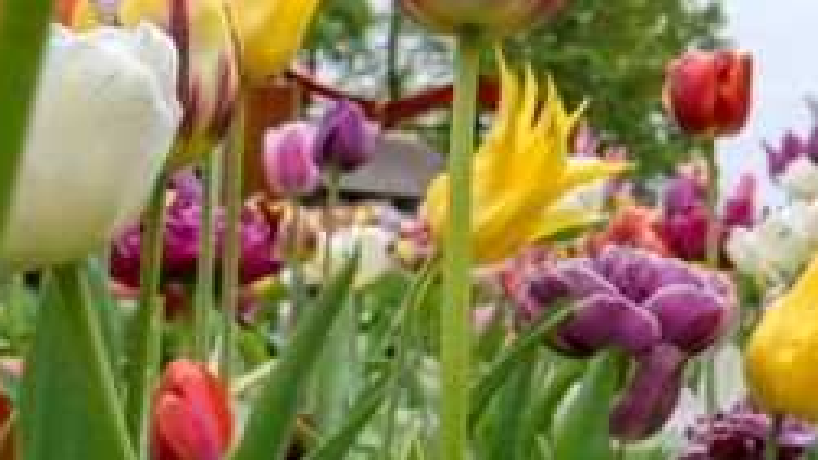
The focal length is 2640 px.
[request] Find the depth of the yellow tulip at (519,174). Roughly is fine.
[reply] approximately 892 mm
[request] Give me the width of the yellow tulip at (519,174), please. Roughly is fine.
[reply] approximately 63 mm
